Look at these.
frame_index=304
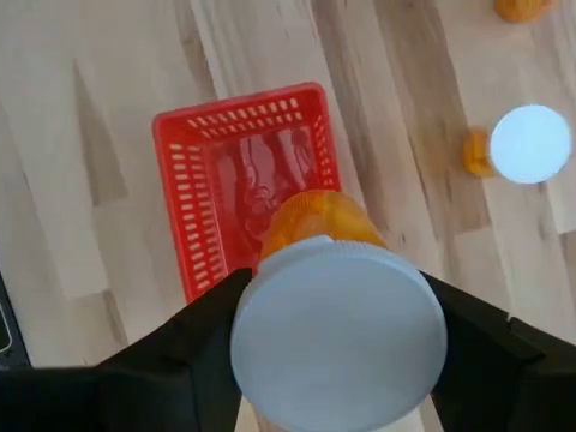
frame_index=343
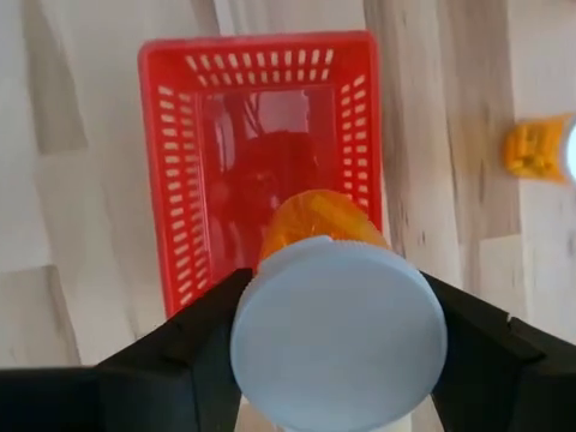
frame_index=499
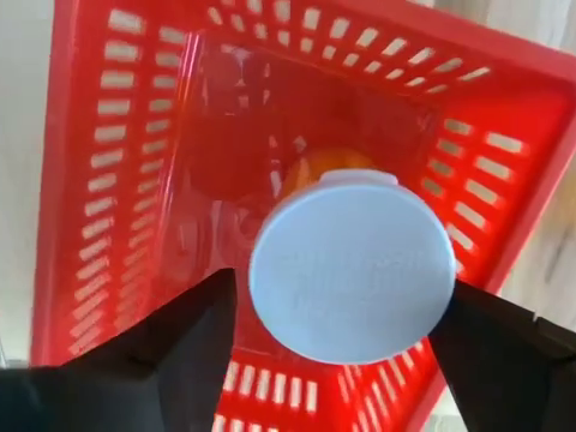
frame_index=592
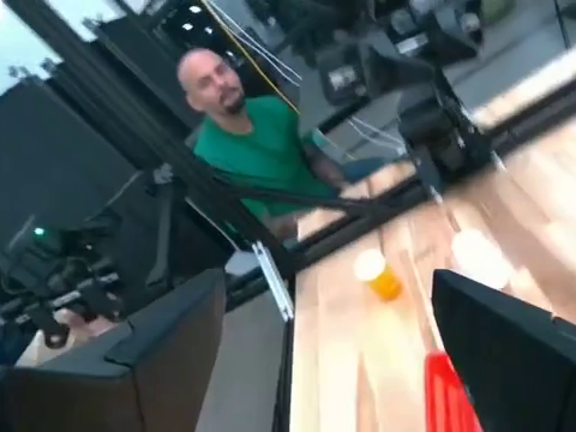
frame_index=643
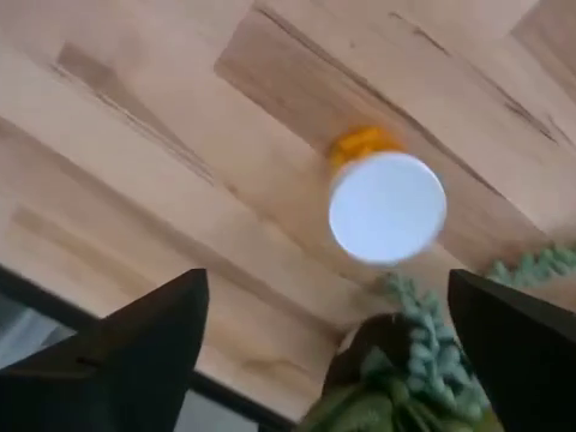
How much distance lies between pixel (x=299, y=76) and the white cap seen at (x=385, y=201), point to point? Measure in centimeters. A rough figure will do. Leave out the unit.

8

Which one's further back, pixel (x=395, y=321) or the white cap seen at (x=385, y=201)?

pixel (x=395, y=321)

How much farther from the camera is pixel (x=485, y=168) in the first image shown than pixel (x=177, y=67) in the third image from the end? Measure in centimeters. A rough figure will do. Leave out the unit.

13

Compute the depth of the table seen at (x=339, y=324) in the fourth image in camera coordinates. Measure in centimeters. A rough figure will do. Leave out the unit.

60

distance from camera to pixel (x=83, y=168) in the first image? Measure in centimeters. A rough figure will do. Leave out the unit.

32

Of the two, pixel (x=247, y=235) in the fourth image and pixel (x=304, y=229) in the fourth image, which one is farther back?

pixel (x=304, y=229) in the fourth image

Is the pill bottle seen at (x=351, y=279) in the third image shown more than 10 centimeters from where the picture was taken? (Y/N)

N

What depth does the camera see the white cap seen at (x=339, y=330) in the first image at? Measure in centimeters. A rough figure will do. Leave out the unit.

8

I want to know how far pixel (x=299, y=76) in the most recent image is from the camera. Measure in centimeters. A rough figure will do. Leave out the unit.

19

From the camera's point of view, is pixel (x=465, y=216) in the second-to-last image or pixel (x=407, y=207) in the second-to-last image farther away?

pixel (x=407, y=207) in the second-to-last image

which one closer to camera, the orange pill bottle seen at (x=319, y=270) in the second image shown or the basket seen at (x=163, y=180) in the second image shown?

orange pill bottle

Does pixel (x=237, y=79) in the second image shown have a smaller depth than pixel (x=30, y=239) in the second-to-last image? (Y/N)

Y

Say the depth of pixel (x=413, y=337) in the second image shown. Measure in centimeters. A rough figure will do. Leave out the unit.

8

